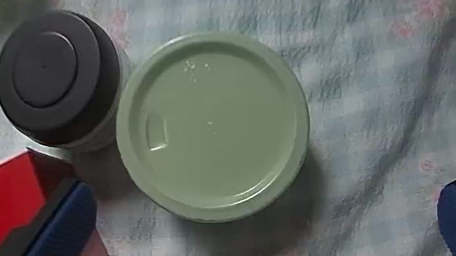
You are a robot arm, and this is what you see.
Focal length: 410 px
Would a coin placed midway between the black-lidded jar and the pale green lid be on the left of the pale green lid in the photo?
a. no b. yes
b. yes
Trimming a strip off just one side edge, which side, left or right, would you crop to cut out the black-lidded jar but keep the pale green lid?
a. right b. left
b. left
